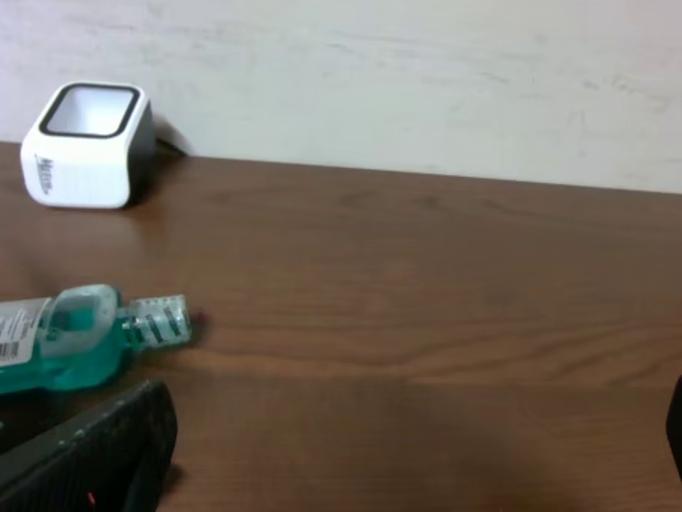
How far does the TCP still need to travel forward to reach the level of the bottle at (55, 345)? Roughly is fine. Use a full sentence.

In the gripper's forward direction, the gap from the tips to the bottle at (55, 345) measures 6 in.

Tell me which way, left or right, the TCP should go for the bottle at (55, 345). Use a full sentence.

Compared with the jaws, the bottle at (55, 345) is off to the left.

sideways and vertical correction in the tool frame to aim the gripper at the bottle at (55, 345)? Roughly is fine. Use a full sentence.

To line the gripper up with the bottle at (55, 345) in its own frame, it should move 8 in left and 3 in down.

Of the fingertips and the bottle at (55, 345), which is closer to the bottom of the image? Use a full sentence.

The fingertips are nearer the bottom of the image than the bottle at (55, 345).

